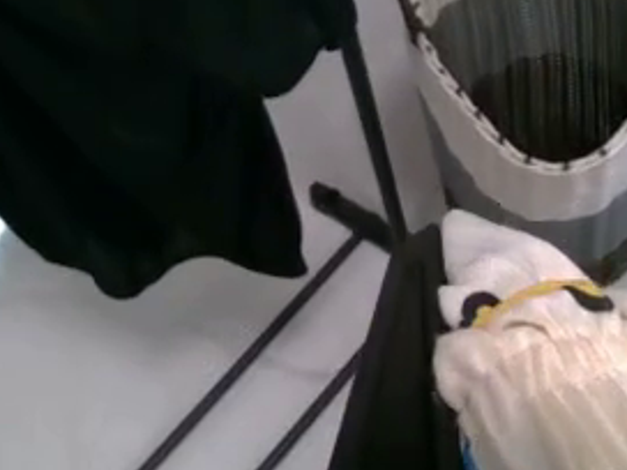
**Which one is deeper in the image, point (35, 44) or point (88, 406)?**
Point (88, 406).

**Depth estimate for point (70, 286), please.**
1.302 m.

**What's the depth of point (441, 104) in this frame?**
0.817 m.

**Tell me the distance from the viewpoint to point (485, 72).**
1.165 m.

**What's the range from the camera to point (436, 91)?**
0.812 m.

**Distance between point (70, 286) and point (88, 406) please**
0.228 m.

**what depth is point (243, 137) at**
0.683 m.

